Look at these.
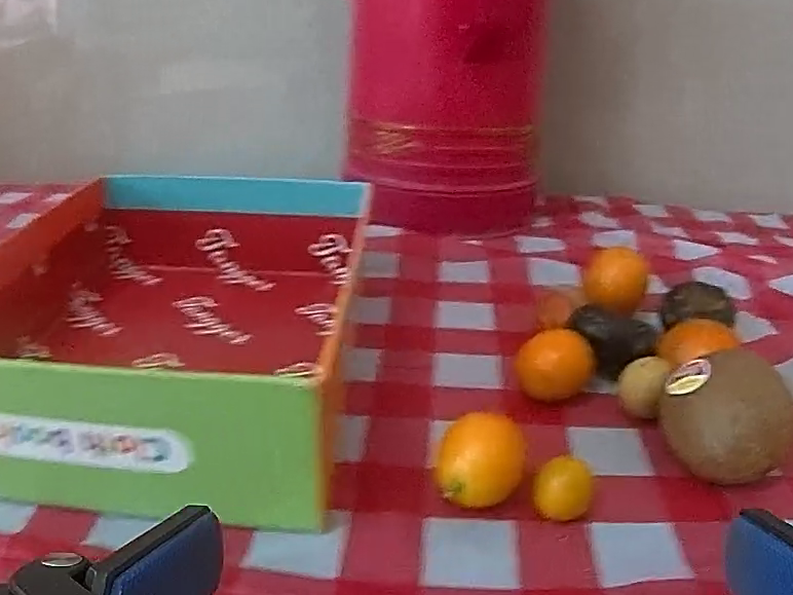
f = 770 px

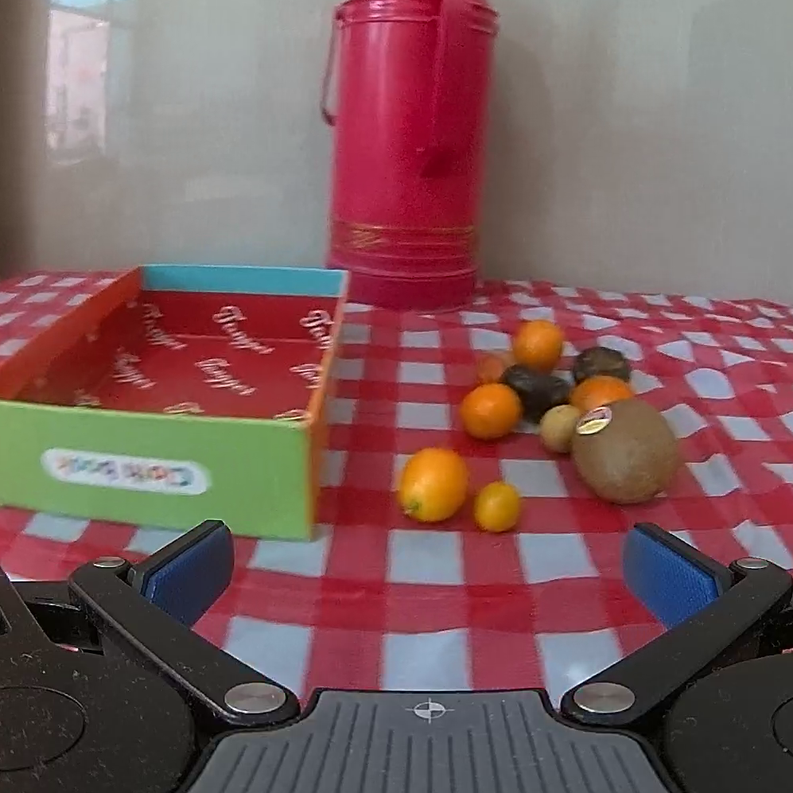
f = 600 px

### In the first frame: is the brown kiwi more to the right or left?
Right.

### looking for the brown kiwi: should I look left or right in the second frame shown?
Right.

